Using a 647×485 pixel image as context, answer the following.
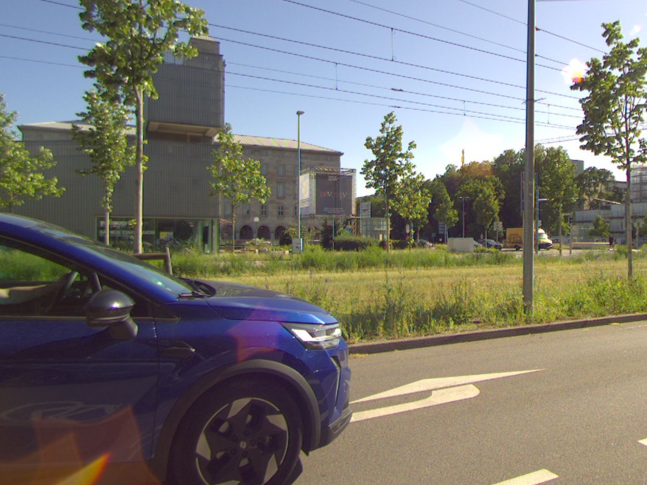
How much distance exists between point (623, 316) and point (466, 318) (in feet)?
9.15

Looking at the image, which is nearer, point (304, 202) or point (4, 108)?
point (4, 108)

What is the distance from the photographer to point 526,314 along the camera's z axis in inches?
319

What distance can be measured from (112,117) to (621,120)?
563 inches

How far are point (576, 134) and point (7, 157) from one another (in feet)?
87.5

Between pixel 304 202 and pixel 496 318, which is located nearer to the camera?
pixel 496 318

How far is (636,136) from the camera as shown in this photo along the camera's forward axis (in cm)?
1119

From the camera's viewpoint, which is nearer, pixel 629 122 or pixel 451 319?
pixel 451 319

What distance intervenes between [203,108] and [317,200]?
21.9 metres

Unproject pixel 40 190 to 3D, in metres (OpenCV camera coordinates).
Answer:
(-16.67, -2.99, 33.87)

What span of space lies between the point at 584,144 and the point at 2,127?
27796mm

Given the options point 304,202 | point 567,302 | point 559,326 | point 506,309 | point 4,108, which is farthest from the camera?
point 304,202

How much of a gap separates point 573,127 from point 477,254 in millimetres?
10498

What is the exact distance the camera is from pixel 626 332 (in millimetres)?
7089

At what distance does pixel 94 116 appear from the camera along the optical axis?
52.9 ft

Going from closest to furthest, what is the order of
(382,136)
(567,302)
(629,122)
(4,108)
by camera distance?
(567,302) < (629,122) < (382,136) < (4,108)

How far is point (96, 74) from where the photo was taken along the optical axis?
682cm

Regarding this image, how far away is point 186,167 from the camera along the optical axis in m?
36.6

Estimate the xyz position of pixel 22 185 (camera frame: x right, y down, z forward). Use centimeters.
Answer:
(-1416, -267, 2717)

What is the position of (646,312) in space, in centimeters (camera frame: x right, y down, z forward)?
(547, 115, 840)

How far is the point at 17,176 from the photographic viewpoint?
28581 millimetres

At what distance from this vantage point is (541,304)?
9.23m

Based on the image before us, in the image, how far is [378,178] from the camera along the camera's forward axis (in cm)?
2107
